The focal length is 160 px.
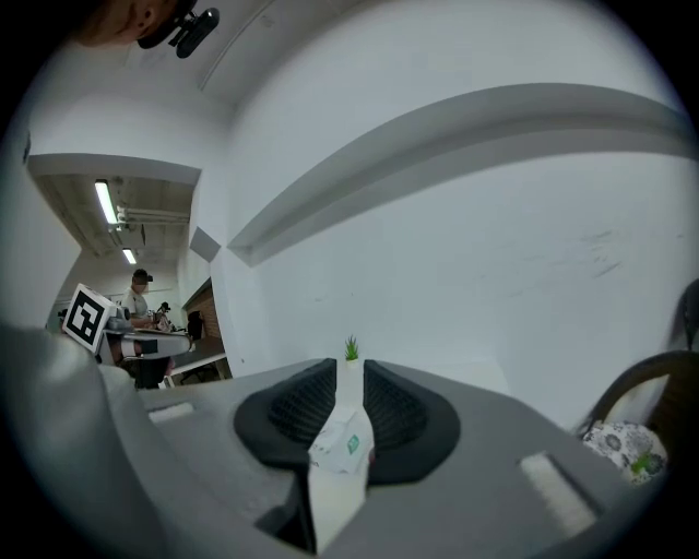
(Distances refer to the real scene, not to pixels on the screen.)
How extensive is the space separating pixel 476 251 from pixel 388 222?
0.961 feet

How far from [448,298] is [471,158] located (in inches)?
17.55

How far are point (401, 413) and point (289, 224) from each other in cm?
87.9

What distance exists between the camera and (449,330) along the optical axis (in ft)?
1.488

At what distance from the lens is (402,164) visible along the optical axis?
48.8 centimetres

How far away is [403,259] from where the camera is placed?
0.519 meters

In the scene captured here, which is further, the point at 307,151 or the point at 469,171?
the point at 307,151

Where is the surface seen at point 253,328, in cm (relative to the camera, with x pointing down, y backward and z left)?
(32.2, -97.1, 63.8)

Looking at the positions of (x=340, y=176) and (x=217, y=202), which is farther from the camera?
(x=217, y=202)

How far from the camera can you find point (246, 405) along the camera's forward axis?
4.1 cm

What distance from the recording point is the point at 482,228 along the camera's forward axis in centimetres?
38.7

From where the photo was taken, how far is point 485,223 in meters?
0.380

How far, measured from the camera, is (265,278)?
0.951m

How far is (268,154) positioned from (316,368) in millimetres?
921

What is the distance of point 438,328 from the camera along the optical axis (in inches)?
18.56

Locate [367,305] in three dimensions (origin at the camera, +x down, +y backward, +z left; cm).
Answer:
(9.5, -59.8, -6.2)

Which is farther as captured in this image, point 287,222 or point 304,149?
point 287,222

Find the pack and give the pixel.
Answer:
(338, 443)
